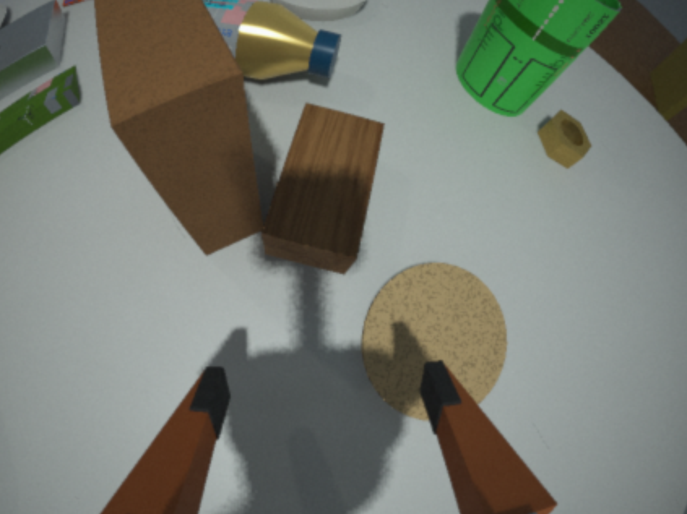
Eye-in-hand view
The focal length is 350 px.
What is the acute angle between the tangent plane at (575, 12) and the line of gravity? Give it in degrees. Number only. 1
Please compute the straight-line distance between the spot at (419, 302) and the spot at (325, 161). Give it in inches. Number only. 3.5
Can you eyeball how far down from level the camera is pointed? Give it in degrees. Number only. 72
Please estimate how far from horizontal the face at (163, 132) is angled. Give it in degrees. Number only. 90
